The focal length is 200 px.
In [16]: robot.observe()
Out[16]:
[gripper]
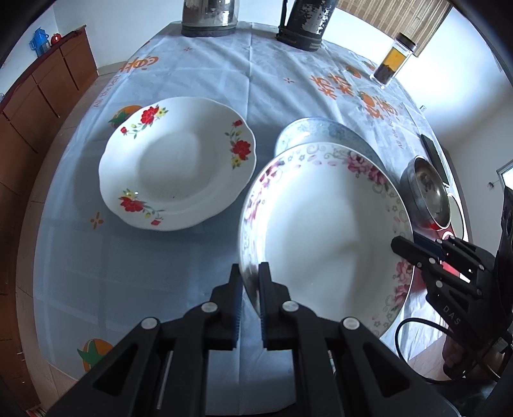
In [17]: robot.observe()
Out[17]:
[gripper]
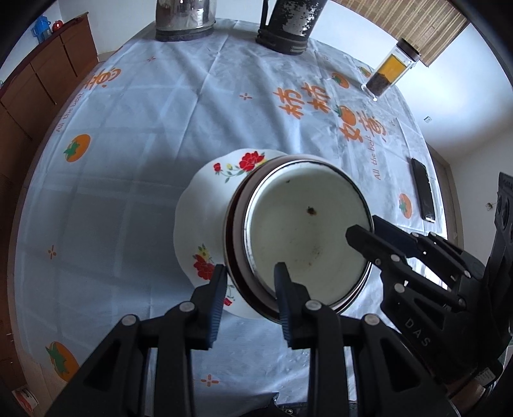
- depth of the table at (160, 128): 9 in.
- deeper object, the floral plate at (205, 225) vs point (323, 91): Point (323, 91).
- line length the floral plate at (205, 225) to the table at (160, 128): 7 in.
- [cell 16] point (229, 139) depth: 8 in.
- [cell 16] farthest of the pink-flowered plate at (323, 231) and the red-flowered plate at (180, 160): The red-flowered plate.
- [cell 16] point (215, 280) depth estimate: 7 in.
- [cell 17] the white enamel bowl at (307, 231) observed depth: 7 in.
